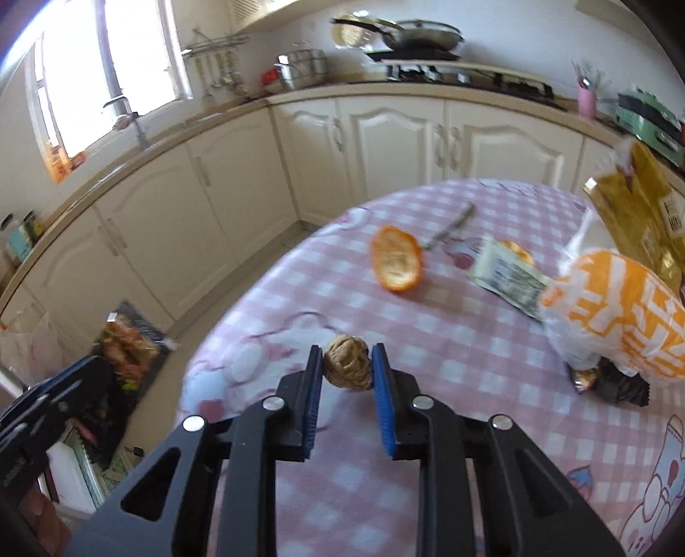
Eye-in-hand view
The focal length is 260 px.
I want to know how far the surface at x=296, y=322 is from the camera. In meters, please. It's about 0.164 m away.
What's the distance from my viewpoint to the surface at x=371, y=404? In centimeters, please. It's about 12.3 cm away.
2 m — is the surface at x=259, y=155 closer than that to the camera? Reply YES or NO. YES
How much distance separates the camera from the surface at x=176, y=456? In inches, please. About 2.0 in.
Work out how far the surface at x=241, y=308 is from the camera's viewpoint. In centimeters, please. Estimated at 18.3 cm.
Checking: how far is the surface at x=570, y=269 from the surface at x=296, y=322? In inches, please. It comes to 6.2 in.
